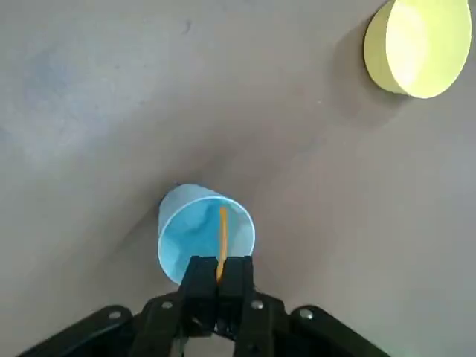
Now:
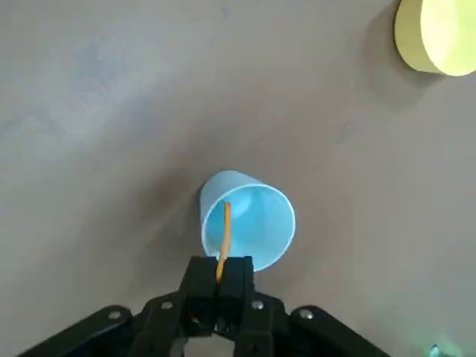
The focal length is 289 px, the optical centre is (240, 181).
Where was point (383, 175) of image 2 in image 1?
[351, 192]
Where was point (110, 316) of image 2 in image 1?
on the gripper
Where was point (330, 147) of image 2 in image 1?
[296, 163]
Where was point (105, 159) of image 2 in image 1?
[58, 167]
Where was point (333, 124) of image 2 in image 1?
[300, 140]
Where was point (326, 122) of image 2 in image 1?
[292, 137]
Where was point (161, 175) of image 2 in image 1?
[117, 185]
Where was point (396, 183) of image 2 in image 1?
[364, 201]
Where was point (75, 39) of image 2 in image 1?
[28, 44]
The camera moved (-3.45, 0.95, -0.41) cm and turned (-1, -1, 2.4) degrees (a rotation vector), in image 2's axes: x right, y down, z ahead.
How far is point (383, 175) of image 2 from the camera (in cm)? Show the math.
Same point in image 1: (351, 192)
Lens distortion: small
With the camera's turn undone = (351, 192) rotated by (1, 1, -2.4) degrees = (357, 182)
Parallax in x = 357 - 383 = -26 px
Pixels from centre = 357 - 240 = 117 px
Depth = (focal length * move right - pixels from centre * move ahead) / parallax = (289 * (-3.45) - 117 * (-0.41)) / (-26) = (-997.05 - (-47.97)) / (-26) = -949.08 / (-26) = 36.5 cm
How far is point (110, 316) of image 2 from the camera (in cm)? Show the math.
Same point in image 1: it moves with the camera, so can't triangulate
Depth ~ 9.6 cm
